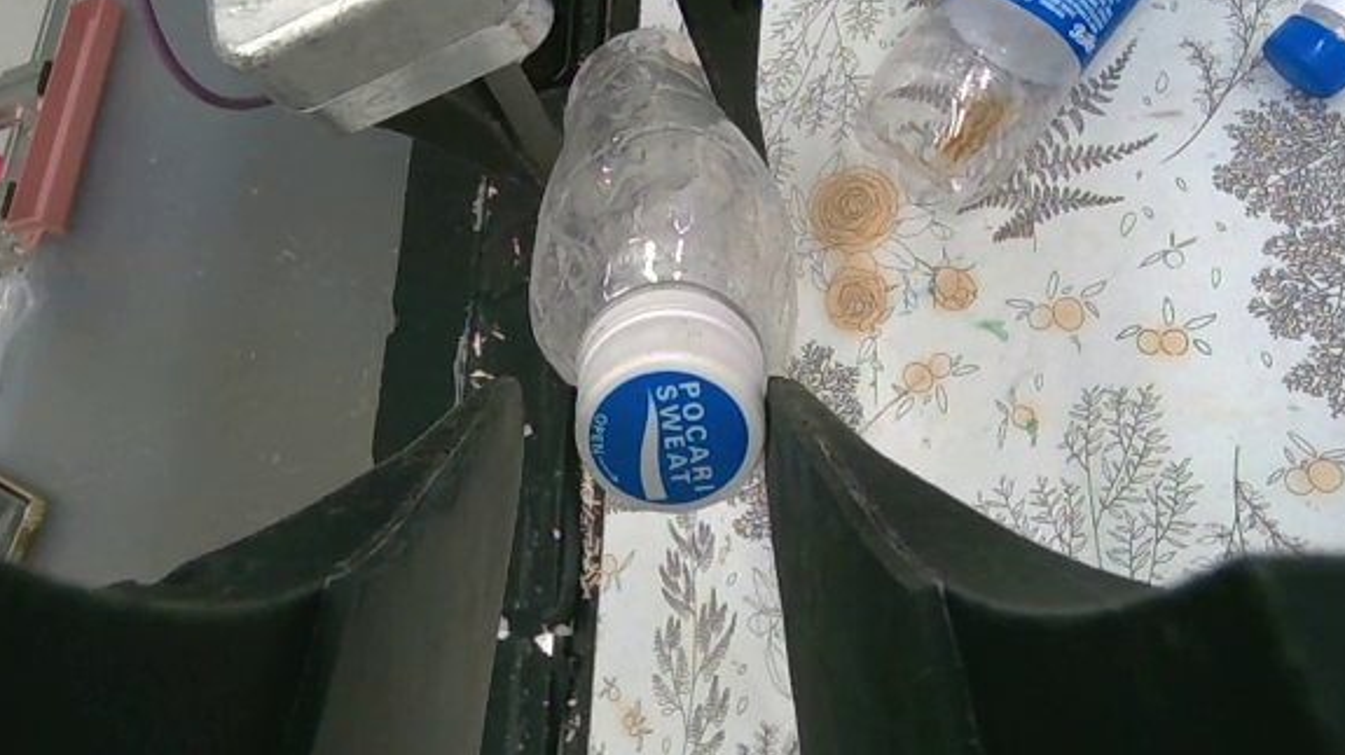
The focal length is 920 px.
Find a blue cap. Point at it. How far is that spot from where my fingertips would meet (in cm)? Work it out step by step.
Where the fingertips would meet: pixel (642, 400), depth ≈ 14.9 cm
Blue cap: pixel (1308, 50), depth ≈ 30.9 cm
Ahead = object depth - fingertip depth = 30.9 - 14.9 = 16.0 cm
Right of the fingertips ≈ 22.5 cm
Down from the fingertips ≈ -9.8 cm
Total distance = √(ahead² + right² + down²) = √(16.0² + 22.5² + (-9.8)²) = 29.3 cm
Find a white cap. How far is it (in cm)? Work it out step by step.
Pixel: (667, 358)
Opposite edges: (667, 511), (675, 284)
Apparent size = √((675 - 667)² + (511 - 284)²) = 227 px
Real size ≈ 3.6 cm
Depth = focal length × real size / apparent size = 920 × 3.6 / 227 = 14.6 cm
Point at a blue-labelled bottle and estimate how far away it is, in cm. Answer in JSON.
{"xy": [964, 94], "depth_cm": 36.4}
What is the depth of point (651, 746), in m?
0.370
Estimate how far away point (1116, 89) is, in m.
0.364
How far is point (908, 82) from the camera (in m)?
0.371
